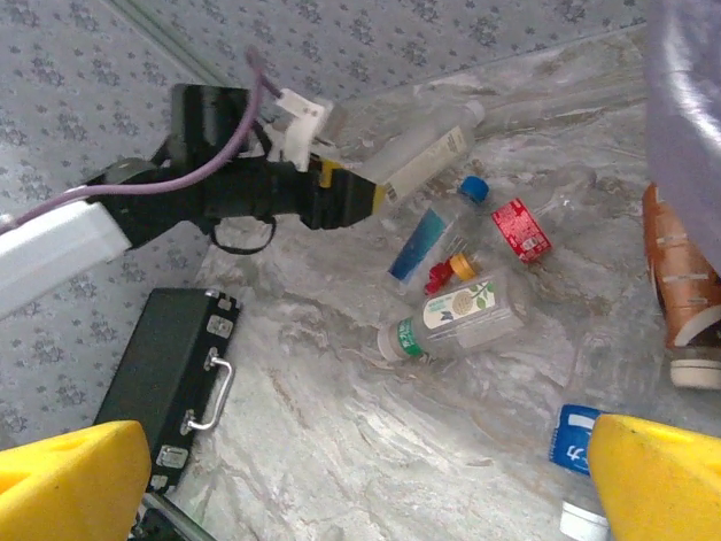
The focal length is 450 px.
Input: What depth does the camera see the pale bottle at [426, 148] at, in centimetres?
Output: 52.5 cm.
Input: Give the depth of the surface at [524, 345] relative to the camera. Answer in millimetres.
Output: 431 mm.
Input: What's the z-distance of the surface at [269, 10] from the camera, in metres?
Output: 0.706 m.
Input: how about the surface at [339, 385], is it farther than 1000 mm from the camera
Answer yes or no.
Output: No.
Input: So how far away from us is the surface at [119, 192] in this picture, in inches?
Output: 14.3 in.
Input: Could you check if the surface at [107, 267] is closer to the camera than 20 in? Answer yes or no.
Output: No.
